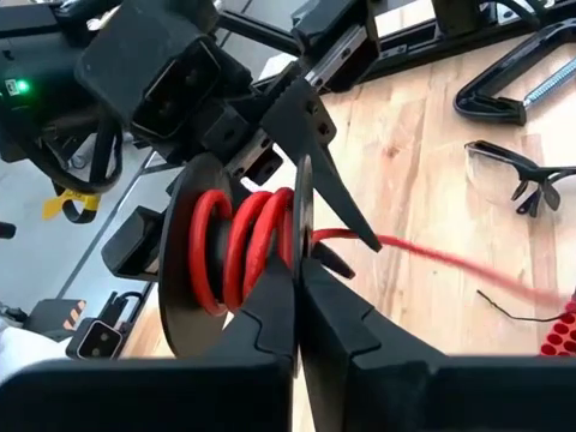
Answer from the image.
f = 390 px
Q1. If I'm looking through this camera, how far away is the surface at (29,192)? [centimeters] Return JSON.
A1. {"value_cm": 354.1}

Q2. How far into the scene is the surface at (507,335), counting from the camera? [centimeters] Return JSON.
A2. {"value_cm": 27.5}

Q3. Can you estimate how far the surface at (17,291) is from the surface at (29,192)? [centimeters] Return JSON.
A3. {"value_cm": 153.2}

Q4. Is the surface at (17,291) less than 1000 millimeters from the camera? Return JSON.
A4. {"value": false}

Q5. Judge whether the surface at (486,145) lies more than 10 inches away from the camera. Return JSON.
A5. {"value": true}

